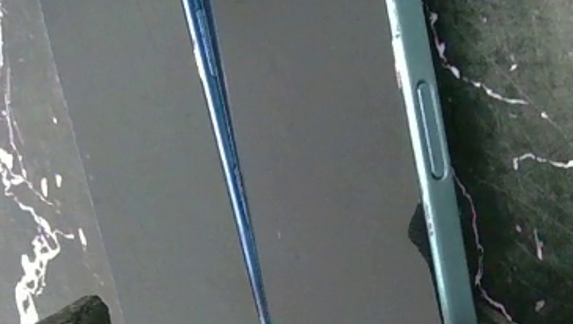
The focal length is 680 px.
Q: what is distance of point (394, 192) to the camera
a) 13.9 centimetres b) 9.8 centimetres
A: a
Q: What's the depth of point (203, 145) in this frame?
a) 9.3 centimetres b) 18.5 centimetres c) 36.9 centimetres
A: b
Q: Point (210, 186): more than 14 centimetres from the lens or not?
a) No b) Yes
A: b
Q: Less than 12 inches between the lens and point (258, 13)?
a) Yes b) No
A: a
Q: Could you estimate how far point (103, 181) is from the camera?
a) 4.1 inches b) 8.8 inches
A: b
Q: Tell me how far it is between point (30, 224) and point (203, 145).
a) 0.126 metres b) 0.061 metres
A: a
